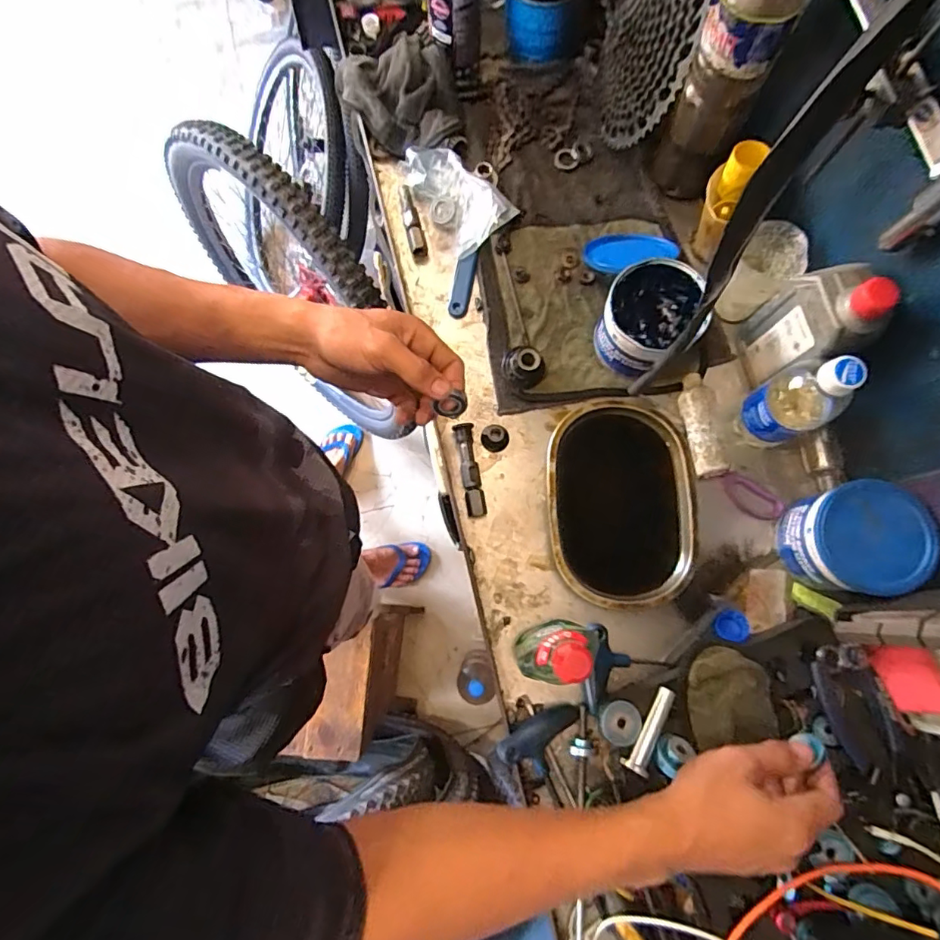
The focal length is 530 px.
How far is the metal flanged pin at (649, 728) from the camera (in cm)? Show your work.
Opposite edges: (673, 691), (632, 772)
Actual size parallel to the image plane ≈ 8.1 cm
Apparent size = √((673 - 632)² + (772 - 691)²) = 91 px
Distance = focal length × actual size / apparent size = 530 × 8.1 / 91 = 47.2 cm
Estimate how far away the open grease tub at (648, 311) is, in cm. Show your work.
Opposite edges: (681, 261), (606, 367)
Actual size parallel to the image plane ≈ 14.2 cm
Apparent size = √((681 - 606)² + (367 - 261)²) = 130 px
Distance = focal length × actual size / apparent size = 530 × 14.2 / 130 = 57.9 cm
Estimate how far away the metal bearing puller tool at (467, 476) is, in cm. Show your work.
Opposite edges: (460, 423), (477, 518)
Actual size parallel to the image plane ≈ 10.7 cm
Apparent size = √((477 - 460)² + (518 - 423)²) = 97 px
Distance = focal length × actual size / apparent size = 530 × 10.7 / 97 = 58.5 cm
